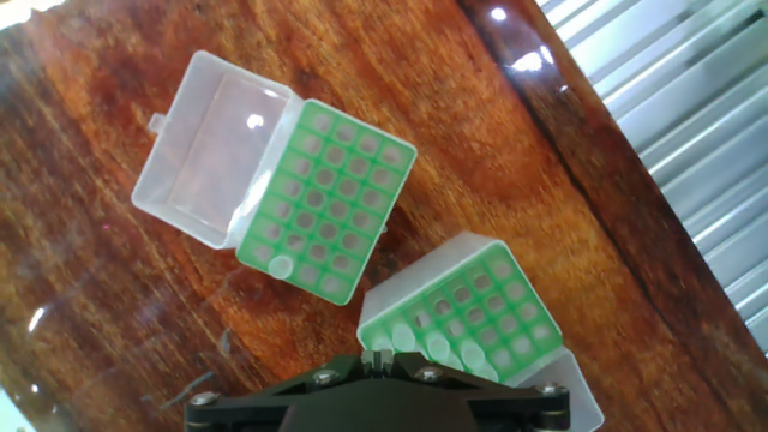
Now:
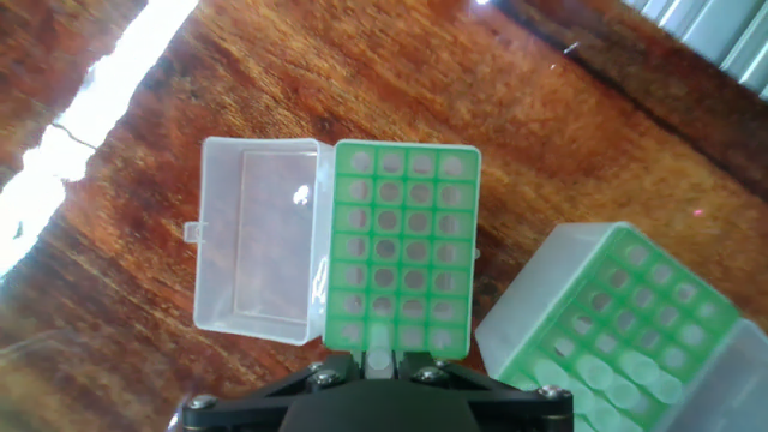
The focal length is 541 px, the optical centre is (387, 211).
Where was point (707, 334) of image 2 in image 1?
[533, 349]
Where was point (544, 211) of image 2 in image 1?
[457, 217]
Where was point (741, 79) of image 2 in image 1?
[649, 170]
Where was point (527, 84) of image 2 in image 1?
[481, 109]
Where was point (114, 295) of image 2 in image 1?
[65, 152]
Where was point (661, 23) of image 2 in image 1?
[605, 101]
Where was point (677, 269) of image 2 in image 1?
[528, 290]
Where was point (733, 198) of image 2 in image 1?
[609, 261]
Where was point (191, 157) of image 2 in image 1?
[176, 60]
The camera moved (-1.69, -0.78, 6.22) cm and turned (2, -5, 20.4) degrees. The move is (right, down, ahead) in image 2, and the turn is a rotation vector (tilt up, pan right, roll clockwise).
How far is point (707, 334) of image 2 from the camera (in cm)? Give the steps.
Match in image 1: (533, 349)
Lens distortion: small
Corrected for the turn = (533, 349) rotated by (-2, 5, -20.4) degrees = (630, 303)
Disparity in x = 630 − 707 = -77 px
Pixels from centre = 630 − 387 = 243 px
Depth = (focal length × move right − pixels from centre × move ahead) ÷ disparity = (541 × (-1.69) − 243 × 6.22) ÷ (-77) = (-914.29 − 1511.46) ÷ (-77) = -2425.75 ÷ (-77) = 31.5 cm
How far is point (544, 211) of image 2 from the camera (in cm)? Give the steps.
Match in image 1: (457, 217)
Lens distortion: small
Corrected for the turn = (457, 217) rotated by (-2, 5, -20.4) degrees = (506, 202)
Disparity in x = 506 − 544 = -38 px
Pixels from centre = 506 − 387 = 119 px
Depth = (focal length × move right − pixels from centre × move ahead) ÷ disparity = (541 × (-1.69) − 119 × 6.22) ÷ (-38) = (-914.29 − 740.18) ÷ (-38) = -1654.47 ÷ (-38) = 43.5 cm
